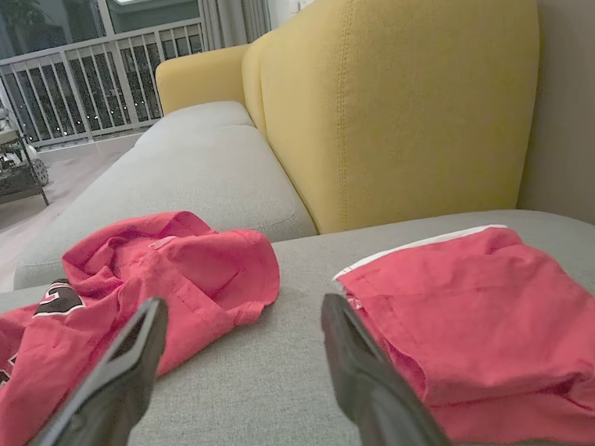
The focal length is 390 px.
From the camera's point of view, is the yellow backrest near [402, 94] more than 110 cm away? No
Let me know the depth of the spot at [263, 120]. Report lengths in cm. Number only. 140.7
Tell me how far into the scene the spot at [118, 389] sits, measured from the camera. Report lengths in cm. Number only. 6.9
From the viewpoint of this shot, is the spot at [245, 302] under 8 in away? No
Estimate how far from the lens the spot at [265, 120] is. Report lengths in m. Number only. 1.371
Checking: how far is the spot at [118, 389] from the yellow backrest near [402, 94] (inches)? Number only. 20.3
